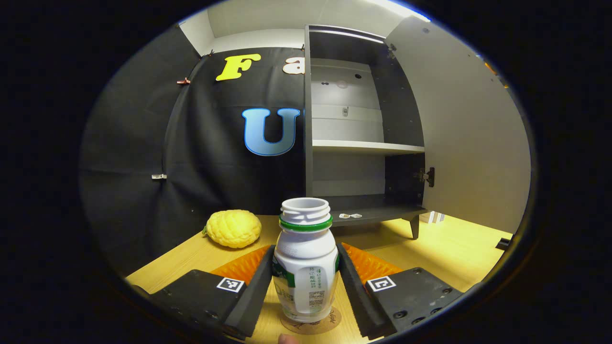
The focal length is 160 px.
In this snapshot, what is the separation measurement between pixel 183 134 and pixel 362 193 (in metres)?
1.012

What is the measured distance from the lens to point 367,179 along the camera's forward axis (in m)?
0.599

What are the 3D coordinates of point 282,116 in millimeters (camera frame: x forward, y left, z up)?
(751, 115, 345)

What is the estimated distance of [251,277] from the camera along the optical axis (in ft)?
0.252

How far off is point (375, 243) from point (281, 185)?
524 mm

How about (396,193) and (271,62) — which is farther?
(271,62)

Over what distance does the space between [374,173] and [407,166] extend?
17.2cm

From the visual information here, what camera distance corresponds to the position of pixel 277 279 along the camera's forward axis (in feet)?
0.330

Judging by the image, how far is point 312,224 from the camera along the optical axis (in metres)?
0.095

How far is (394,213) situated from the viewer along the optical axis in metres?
0.341

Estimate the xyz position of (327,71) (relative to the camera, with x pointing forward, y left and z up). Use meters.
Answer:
(0.601, -0.114, 0.585)

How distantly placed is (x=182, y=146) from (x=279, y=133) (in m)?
0.583

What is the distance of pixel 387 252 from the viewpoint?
0.330 meters

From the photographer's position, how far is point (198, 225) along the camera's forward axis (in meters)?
0.704

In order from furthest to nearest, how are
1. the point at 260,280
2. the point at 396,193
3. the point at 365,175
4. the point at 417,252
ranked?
the point at 365,175, the point at 396,193, the point at 417,252, the point at 260,280

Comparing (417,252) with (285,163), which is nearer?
(417,252)

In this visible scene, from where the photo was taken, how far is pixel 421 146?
1.108 ft

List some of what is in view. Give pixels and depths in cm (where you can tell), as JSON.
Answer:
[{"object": "cabinet door", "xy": [470, 138]}, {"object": "white shelf", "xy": [366, 147], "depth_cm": 32.5}, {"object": "bottle", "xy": [306, 261], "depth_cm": 9.1}, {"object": "bumpy yellow fruit", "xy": [234, 228], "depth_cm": 37.8}, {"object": "wooden table", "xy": [458, 249]}, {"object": "round coaster", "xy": [313, 327]}]
